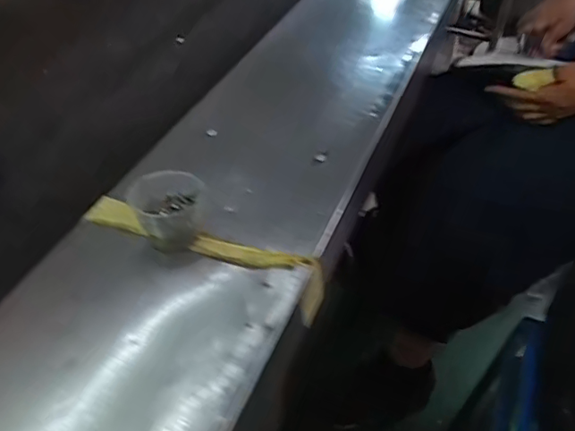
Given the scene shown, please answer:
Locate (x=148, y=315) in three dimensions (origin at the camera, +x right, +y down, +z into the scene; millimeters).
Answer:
(-111, 80, 473)

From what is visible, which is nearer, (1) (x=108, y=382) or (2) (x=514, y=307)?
(1) (x=108, y=382)

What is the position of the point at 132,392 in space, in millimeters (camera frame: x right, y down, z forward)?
(-110, 126, 420)

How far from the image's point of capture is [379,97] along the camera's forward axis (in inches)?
29.03

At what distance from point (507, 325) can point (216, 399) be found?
813 mm

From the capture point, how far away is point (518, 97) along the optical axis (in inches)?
36.24

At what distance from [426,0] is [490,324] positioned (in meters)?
0.604

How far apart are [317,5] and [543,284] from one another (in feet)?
2.042

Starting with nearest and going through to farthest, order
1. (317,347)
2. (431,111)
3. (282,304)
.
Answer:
(282,304), (431,111), (317,347)

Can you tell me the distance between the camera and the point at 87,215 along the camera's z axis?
557 millimetres

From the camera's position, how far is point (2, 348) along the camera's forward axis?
45.3 centimetres

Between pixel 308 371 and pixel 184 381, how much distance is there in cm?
82.9

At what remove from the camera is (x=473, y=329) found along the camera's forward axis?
1.108 meters

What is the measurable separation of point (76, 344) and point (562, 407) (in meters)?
0.552

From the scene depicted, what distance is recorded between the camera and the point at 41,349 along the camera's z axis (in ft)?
1.480

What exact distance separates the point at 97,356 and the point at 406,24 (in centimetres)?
66.2

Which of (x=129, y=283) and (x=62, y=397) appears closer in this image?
(x=62, y=397)

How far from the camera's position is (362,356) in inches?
47.31

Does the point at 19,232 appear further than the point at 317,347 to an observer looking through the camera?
No

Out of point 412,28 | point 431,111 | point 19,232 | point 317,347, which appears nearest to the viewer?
point 19,232

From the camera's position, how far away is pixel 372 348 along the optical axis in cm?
118.9

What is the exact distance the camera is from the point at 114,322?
0.468 metres

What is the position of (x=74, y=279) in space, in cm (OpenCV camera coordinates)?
(-18.0, 5.4, 50.0)
